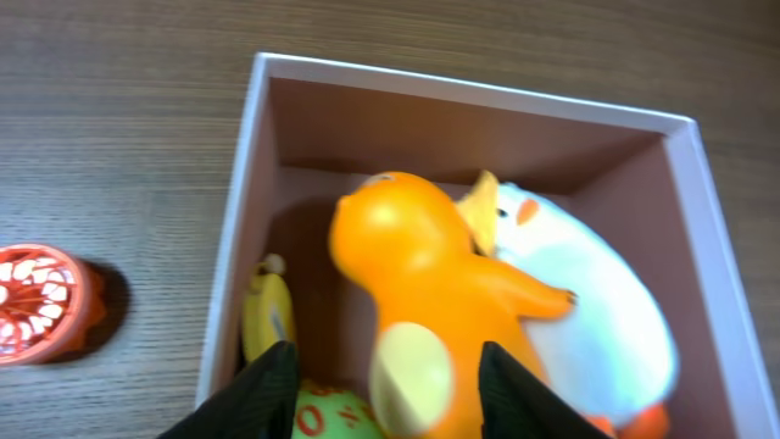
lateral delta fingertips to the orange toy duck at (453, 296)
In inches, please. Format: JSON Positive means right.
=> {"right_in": 1}
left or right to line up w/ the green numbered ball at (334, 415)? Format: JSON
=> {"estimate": "left"}
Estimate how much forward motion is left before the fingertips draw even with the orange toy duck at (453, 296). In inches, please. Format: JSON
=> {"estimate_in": 2}
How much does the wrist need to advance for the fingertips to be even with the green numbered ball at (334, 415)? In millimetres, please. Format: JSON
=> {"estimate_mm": 30}
